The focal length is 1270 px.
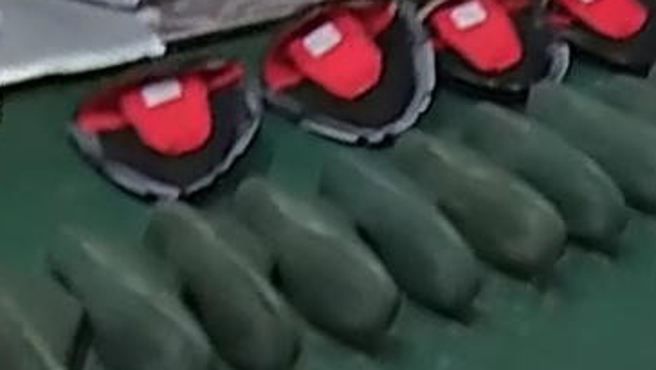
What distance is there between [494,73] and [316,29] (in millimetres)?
211

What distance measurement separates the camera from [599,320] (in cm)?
113.2

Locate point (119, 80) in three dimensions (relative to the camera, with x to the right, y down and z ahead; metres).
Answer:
(-0.214, -0.108, 1.309)

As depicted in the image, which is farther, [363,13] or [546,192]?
[363,13]

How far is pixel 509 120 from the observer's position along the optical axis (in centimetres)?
125.3

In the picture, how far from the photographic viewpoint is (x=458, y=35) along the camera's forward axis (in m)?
1.45

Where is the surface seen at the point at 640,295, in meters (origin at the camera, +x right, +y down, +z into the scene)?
(0.290, 0.102, 1.174)

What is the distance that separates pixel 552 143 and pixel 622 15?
1.393 feet

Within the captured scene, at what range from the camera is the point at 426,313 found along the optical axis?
1.09 meters

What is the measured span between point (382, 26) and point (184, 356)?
54.5 cm

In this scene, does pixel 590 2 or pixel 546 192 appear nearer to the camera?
pixel 546 192

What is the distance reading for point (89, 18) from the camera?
55.80 inches

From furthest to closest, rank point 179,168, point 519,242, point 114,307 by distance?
point 179,168 > point 519,242 > point 114,307

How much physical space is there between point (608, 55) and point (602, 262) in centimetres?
38.0

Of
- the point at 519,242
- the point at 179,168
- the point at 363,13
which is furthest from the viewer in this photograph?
the point at 363,13

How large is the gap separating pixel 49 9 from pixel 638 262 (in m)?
0.70

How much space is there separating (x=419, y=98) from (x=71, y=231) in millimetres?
397

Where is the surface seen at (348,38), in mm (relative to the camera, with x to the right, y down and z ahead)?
(23, -160, 1382)

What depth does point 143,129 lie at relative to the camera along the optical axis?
4.165 ft

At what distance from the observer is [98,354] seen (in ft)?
3.31

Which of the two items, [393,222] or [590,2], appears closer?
[393,222]

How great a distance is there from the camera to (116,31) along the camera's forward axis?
1390 mm

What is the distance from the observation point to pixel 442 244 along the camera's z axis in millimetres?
1104
